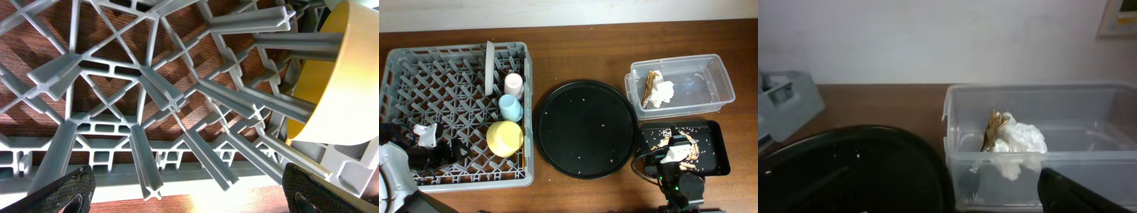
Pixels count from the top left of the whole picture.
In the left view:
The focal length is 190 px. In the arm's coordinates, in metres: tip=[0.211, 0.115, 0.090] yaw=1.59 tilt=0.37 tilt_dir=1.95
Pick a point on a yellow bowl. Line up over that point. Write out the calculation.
Yellow bowl: at (349, 77)
Where the gripper would land: (155, 114)
Gap right in the image ≈ 0.103 m
Gap up in the image ≈ 0.044 m
Image right, in the arm's axes = (cos(yaw), sin(yaw)) = (cos(1.59), sin(1.59)) = (-0.019, 1.000)
Image up, in the arm's axes = (-sin(yaw), cos(yaw)) = (-1.000, -0.019)
Move = gap right * image right + gap up * image up = 0.103 * (-0.019, 1.000) + 0.044 * (-1.000, -0.019) = (-0.046, 0.102) m
New position = tip + move = (0.211, 0.115) + (-0.046, 0.102) = (0.165, 0.217) m
Length of the move = sqrt((-0.046)^2 + 0.102^2) = 0.112 m
Lined up before the move (within 0.02 m)? 0.112 >= 0.02, so no
